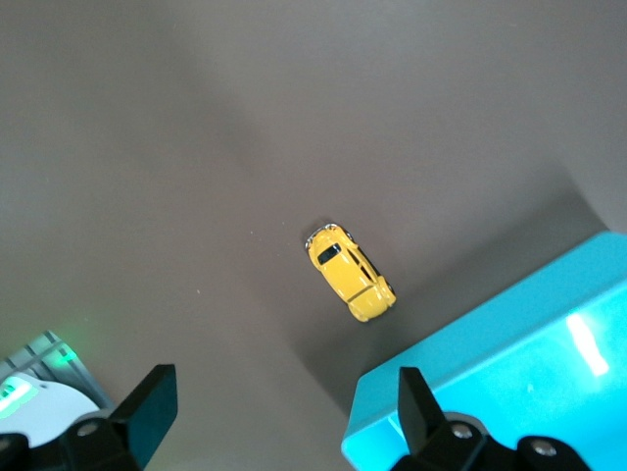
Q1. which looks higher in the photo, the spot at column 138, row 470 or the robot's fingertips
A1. the robot's fingertips

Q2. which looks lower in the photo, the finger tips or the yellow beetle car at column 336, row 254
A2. the finger tips

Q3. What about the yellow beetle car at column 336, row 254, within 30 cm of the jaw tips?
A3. yep

